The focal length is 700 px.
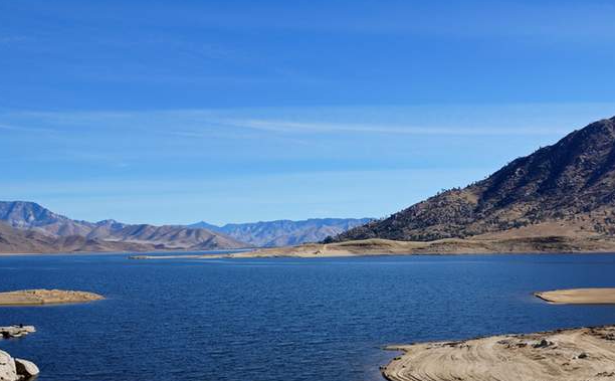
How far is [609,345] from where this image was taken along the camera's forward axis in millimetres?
49963

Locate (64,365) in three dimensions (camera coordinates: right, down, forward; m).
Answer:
(-17.70, 12.76, 50.66)

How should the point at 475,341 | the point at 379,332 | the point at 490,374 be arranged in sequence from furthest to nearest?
the point at 379,332
the point at 475,341
the point at 490,374

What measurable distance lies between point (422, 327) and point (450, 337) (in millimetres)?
6974

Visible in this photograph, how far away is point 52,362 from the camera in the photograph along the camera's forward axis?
5196 cm

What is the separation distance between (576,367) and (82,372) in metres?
32.2

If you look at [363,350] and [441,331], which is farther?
[441,331]

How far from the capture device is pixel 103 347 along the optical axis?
192 ft

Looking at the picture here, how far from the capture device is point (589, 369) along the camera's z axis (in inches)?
1673

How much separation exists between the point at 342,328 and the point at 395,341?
9.06 m

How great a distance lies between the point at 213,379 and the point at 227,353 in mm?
9204

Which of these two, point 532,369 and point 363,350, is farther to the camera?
point 363,350

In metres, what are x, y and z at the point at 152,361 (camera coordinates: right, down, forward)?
(-11.46, 12.61, 51.46)

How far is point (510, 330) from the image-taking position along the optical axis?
64458mm

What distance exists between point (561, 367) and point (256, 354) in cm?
2161

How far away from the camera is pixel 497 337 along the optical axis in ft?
184

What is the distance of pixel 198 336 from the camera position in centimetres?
6340

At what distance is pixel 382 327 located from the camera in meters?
67.5

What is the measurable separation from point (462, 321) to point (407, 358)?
76.1 ft

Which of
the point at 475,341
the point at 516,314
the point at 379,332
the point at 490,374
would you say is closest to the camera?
the point at 490,374

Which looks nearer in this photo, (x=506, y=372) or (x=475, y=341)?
(x=506, y=372)

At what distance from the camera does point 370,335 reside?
6250 centimetres

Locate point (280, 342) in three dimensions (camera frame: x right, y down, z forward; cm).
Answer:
(-224, 1268, 5861)
